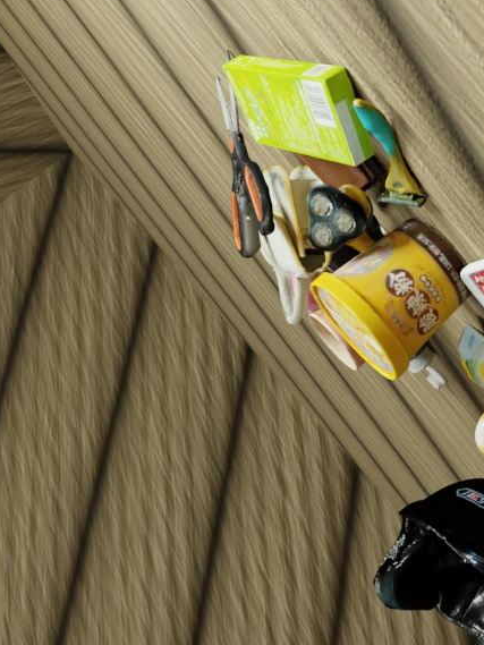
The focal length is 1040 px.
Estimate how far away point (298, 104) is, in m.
0.91
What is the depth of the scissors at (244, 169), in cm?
110.8
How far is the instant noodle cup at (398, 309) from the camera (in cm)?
96.9
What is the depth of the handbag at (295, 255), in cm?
114.4
